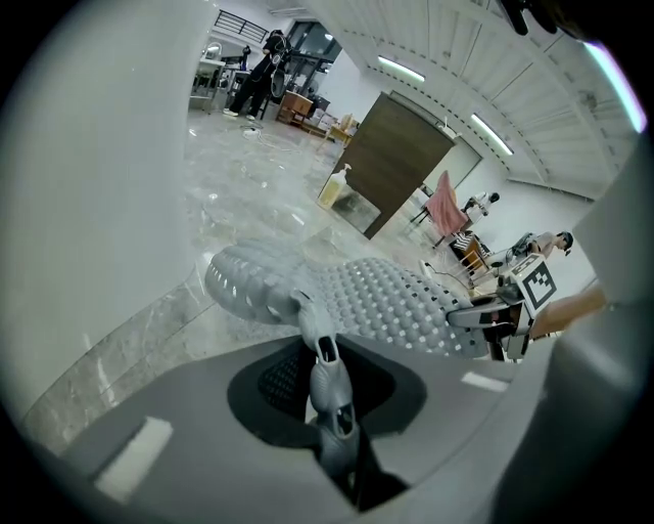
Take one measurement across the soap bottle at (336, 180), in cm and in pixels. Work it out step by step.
Physical size ≈ 30.3 cm
Opposite edges: (320, 206), (348, 164)
Apparent size = √((348 - 320)² + (206 - 164)²) = 50 px
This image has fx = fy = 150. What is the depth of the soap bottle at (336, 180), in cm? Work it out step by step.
Depth = focal length × physical size / apparent size = 150 × 30.3 / 50 = 90.9 cm
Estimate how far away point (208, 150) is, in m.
0.808
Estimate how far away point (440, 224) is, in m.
1.781
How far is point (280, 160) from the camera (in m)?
1.207
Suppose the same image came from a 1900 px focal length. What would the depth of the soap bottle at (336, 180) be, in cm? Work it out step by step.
Depth = focal length × physical size / apparent size = 1900 × 30.3 / 50 = 1151.4 cm
